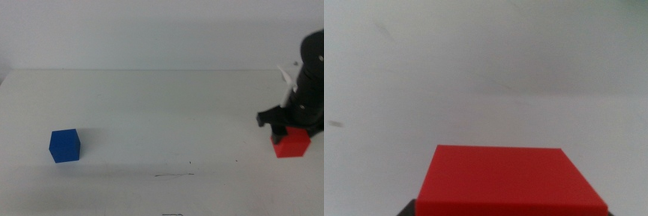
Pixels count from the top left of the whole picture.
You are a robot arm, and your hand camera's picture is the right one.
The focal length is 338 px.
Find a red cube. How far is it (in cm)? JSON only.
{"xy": [509, 202], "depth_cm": 8.5}
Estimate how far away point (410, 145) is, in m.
0.202
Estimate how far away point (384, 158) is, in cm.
20.2
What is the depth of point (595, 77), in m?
0.204
